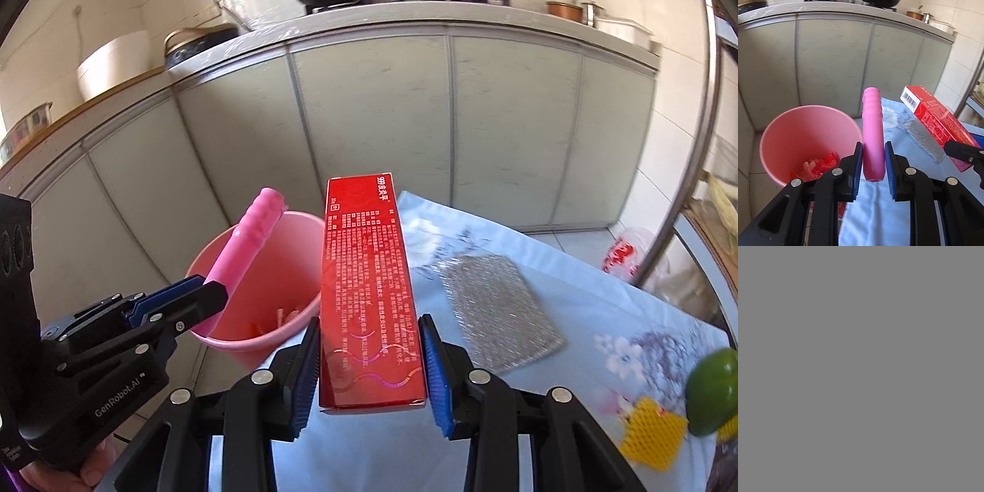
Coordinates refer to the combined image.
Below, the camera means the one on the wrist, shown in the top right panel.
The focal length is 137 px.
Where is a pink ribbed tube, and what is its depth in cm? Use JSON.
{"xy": [873, 133], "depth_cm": 13.1}
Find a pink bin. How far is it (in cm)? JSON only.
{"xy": [809, 139], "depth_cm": 35.9}
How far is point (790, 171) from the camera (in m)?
0.296
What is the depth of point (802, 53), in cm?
56.8
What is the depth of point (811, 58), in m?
0.610
